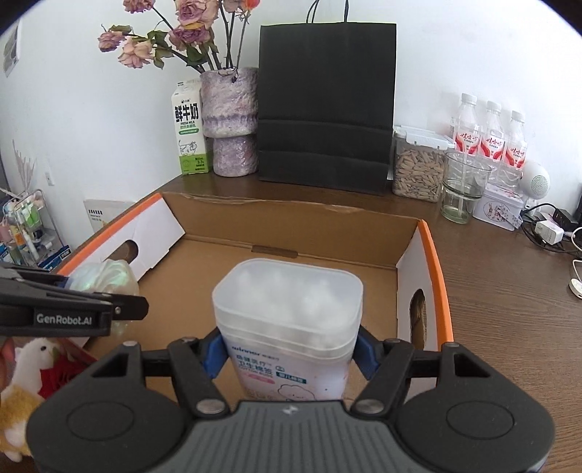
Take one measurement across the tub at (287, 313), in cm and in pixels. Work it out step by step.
Physical size ~ 5.6 cm
Edge pixels: (215, 322), (355, 342)
Size in the image = sqrt((355 - 215)**2 + (342 - 322)**2) = 141 px
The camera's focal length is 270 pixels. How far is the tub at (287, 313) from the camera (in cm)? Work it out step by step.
Depth = focal length * physical size / size in the image = 270 * 5.6 / 141 = 10.7 cm
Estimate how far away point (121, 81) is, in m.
0.58
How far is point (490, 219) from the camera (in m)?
0.40
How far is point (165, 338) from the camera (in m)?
0.23
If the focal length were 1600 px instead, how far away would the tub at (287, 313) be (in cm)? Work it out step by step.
Depth = focal length * physical size / size in the image = 1600 * 5.6 / 141 = 63.5 cm
